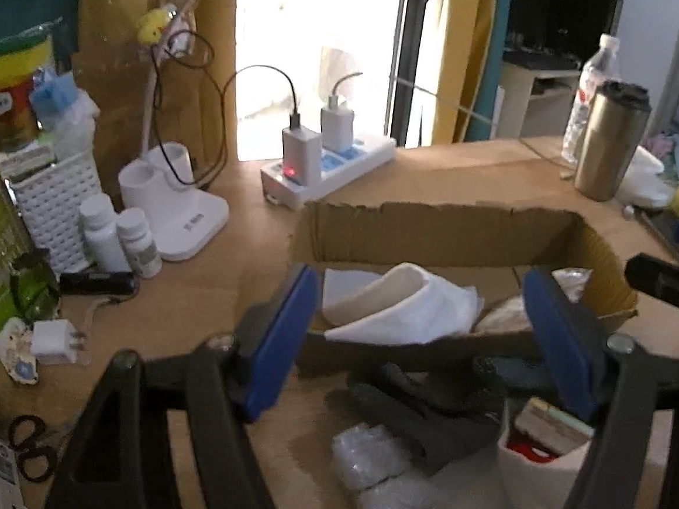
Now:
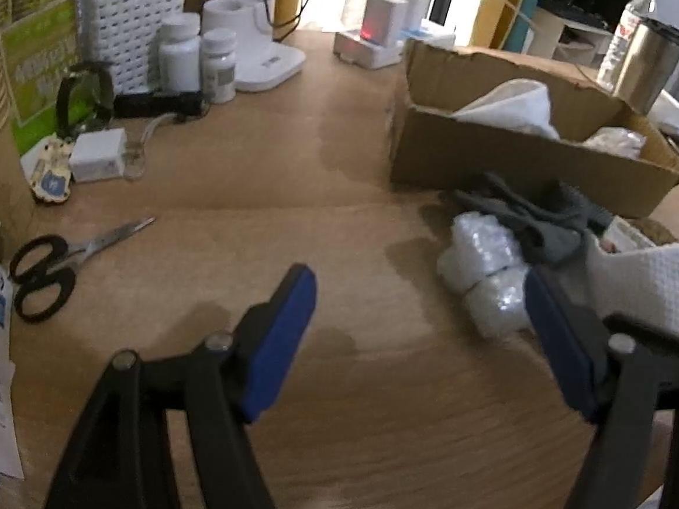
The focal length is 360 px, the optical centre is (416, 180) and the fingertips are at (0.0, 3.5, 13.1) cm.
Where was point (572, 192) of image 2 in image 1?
[489, 366]
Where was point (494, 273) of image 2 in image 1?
[374, 485]
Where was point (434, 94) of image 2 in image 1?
[351, 248]
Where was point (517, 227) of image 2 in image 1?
[404, 436]
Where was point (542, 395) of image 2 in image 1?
out of view
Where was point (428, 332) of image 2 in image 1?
out of view
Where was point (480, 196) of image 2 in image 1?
[374, 396]
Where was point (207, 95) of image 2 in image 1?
[136, 272]
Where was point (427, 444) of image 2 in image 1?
out of view
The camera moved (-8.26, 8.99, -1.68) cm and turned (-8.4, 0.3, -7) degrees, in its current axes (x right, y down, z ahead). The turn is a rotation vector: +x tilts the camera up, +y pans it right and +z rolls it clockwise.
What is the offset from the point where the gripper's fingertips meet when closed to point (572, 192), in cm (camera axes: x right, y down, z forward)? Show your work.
Same point in image 1: (489, 366)
Lens distortion: too large to triangulate
Depth by eye ~ 25.0 cm
Right of the camera ~ 11.6 cm
Down from the camera ~ 0.8 cm
Offset = (right, down, depth) - fingertips = (11.6, 0.8, 25.0) - (0.0, 3.5, 13.1) = (11.6, -2.7, 11.9) cm
Would the fingertips close on that exact spot? no
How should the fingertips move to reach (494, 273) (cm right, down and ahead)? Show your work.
Same point in image 1: (374, 485)
Lens distortion: too large to triangulate
Depth by eye ~ 17.7 cm
Right of the camera ~ 4.0 cm
Down from the camera ~ 4.7 cm
Offset = (right, down, depth) - fingertips = (4.0, 4.7, 17.7) - (0.0, 3.5, 13.1) = (4.0, 1.2, 4.6) cm
Would the fingertips close on that exact spot? no
